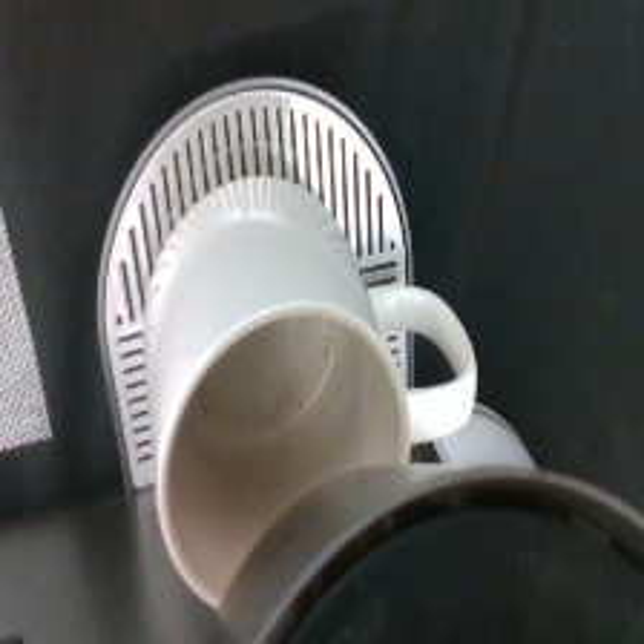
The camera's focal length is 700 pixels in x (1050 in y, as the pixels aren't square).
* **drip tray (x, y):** <260, 136>
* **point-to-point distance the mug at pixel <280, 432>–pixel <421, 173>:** 11.3 cm
